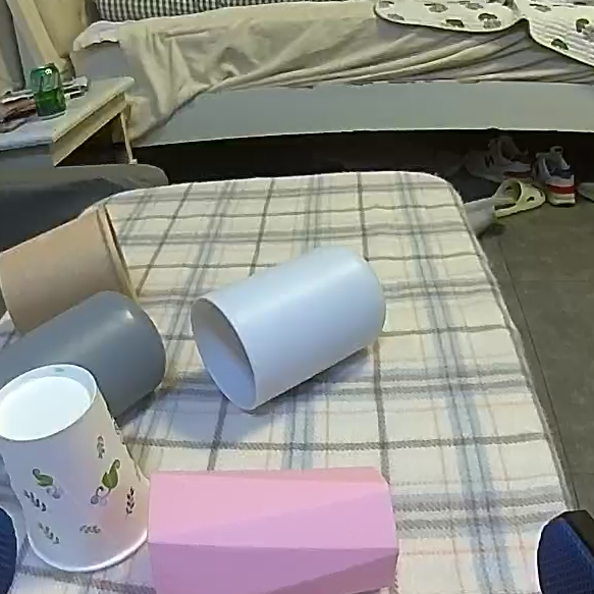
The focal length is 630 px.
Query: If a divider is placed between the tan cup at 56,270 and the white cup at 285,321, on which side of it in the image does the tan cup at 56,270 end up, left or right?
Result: Left.
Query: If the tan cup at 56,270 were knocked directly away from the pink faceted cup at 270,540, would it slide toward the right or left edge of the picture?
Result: Left.
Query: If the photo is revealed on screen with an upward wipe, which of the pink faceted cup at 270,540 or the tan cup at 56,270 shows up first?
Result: The pink faceted cup.
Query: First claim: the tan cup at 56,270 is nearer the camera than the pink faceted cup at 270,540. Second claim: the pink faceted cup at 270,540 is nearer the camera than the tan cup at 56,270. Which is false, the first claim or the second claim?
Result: The first claim.
